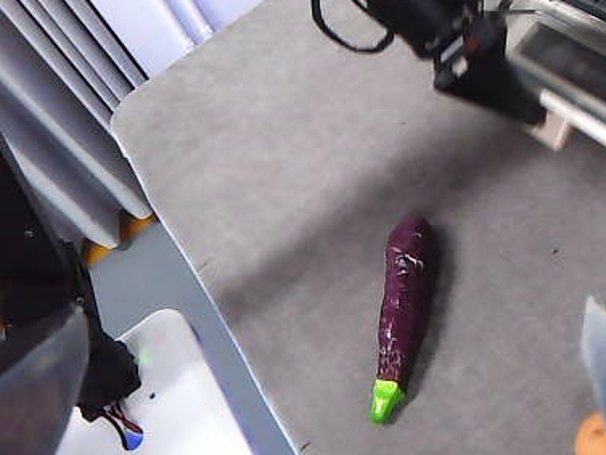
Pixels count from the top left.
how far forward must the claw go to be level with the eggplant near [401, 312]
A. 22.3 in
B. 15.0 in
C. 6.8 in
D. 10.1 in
B. 15.0 in
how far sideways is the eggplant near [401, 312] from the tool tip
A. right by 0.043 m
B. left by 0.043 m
A. right by 0.043 m
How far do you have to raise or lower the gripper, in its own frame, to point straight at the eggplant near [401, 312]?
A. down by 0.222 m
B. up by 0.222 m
A. down by 0.222 m
